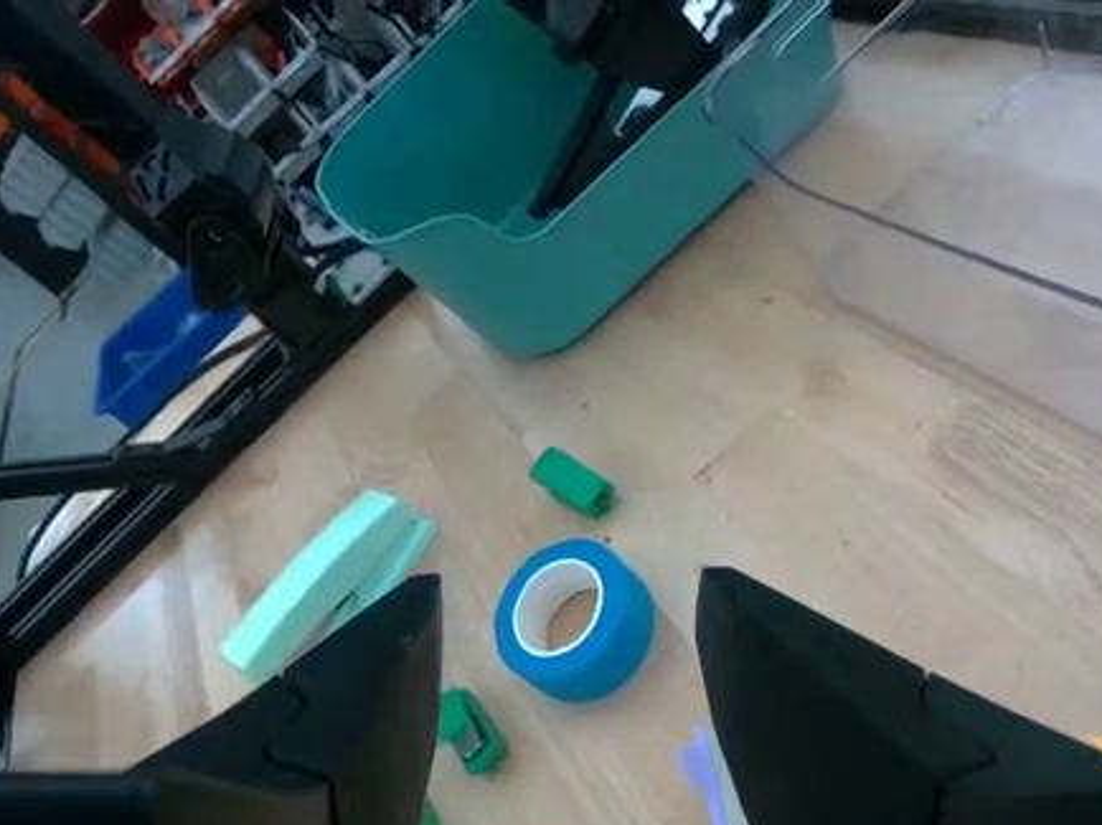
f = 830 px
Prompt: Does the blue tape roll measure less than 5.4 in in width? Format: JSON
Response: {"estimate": true}

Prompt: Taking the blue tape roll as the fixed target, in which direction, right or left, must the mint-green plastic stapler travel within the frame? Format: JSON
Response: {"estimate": "right"}

